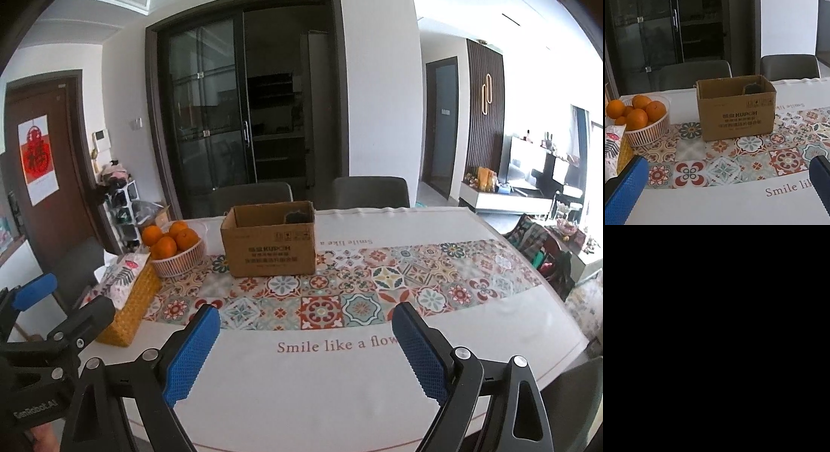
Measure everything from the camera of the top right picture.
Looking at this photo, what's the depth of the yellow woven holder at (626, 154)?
Approx. 50.0 cm

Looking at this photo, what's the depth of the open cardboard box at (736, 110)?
Approx. 56.6 cm

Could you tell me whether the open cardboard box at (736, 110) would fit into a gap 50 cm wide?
Yes

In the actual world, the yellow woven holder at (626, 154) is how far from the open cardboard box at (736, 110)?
Approx. 35.6 cm

